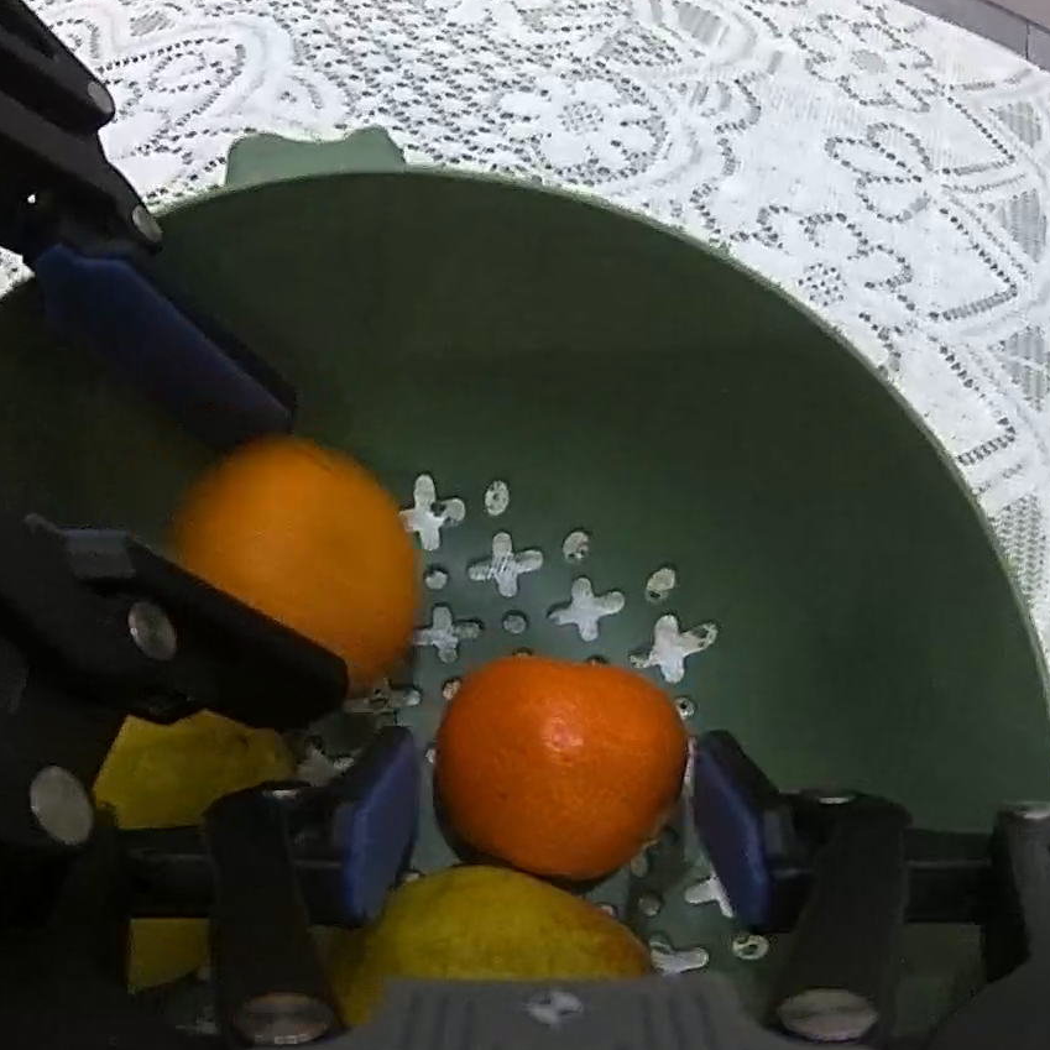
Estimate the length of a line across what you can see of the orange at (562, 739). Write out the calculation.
Physical size ~ 3.6 cm
Endpoints: (538, 875), (577, 663)
Size in pixels = sqrt((577 - 538)**2 + (875 - 663)**2) = 216 px
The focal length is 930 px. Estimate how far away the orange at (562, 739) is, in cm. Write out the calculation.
Depth = focal length * physical size / size in pixels = 930 * 3.6 / 216 = 15.5 cm
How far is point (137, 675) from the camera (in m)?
0.091
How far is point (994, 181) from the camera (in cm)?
30.5
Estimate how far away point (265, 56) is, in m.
0.289
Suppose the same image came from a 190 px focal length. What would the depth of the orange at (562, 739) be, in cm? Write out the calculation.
Depth = focal length * physical size / size in pixels = 190 * 3.6 / 216 = 3.2 cm
